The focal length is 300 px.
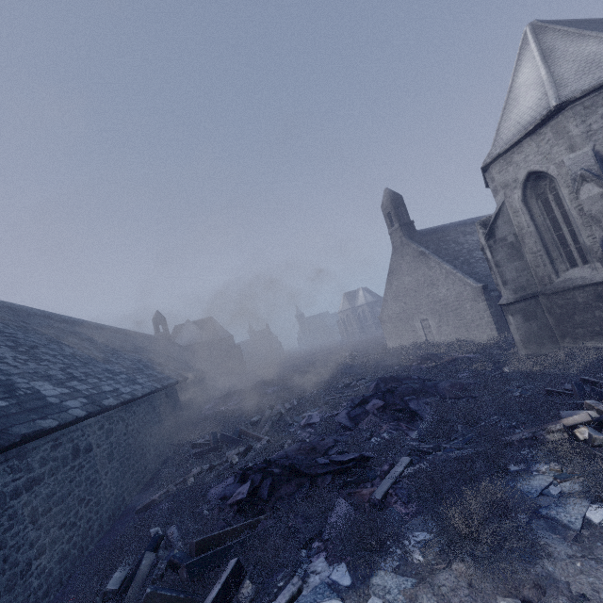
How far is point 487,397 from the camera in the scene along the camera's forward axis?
8.23m

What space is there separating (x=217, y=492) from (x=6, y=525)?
3.48 metres

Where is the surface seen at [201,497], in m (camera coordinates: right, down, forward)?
(-2.18, 4.26, 6.54)

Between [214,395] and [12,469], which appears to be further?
[214,395]

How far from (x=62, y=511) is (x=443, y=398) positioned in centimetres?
929

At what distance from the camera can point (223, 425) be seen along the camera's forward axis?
15039mm

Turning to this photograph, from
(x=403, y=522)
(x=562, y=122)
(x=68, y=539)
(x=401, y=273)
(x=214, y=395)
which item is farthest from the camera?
(x=214, y=395)

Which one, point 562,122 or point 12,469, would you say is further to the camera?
point 562,122

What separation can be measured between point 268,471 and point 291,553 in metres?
2.06

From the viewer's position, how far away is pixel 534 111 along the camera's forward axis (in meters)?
9.97

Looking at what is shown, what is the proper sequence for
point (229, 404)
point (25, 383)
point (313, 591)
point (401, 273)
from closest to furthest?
point (313, 591) → point (25, 383) → point (229, 404) → point (401, 273)

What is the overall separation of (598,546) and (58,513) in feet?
28.2

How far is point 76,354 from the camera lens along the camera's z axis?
12062 millimetres

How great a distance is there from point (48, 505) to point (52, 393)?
2832mm

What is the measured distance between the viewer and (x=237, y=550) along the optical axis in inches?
171

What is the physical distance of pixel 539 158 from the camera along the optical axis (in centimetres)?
989

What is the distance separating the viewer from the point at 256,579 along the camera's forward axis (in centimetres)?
385

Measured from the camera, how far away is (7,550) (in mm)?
4668

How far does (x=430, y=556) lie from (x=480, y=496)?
3.68ft

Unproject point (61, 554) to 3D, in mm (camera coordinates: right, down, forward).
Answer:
(-4558, 4808, 5730)

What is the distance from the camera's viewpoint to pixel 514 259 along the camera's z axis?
11141 millimetres

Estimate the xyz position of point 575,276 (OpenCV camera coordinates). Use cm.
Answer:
(896, -82, 987)

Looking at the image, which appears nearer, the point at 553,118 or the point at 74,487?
the point at 74,487
